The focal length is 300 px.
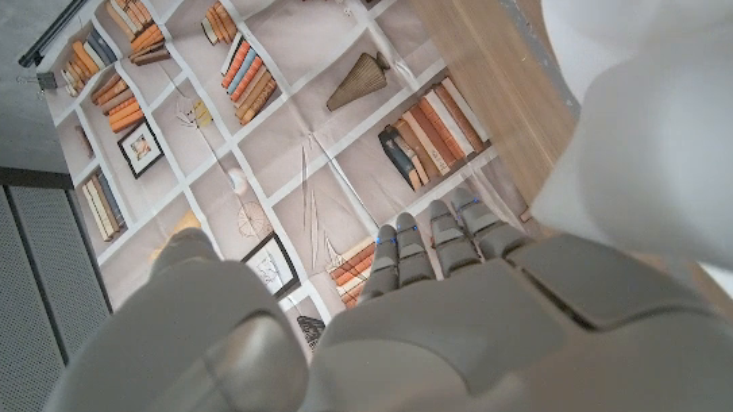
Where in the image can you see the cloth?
(685, 106)

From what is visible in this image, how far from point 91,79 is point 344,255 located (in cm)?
76.5

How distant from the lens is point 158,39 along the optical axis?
69.5cm

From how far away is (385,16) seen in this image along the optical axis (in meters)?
0.553

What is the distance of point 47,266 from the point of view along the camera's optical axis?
43.62 inches

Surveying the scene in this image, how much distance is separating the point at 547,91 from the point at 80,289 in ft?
5.129

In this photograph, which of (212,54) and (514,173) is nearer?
(514,173)

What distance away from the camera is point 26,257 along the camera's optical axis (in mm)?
1075

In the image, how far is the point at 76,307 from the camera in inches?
43.27

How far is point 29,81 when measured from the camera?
98.5cm

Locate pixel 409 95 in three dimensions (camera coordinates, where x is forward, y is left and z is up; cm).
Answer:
(53.3, -7.8, 18.1)

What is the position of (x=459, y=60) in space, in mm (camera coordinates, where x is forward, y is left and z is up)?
(444, -139, 199)

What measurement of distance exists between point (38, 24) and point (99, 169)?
0.494 m

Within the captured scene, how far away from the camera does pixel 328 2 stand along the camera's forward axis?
57.9 cm

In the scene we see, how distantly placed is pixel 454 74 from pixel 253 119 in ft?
1.294

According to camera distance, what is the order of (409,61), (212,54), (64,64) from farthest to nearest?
(64,64)
(212,54)
(409,61)

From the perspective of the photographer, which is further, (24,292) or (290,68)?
(24,292)

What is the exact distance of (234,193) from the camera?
61.0 cm
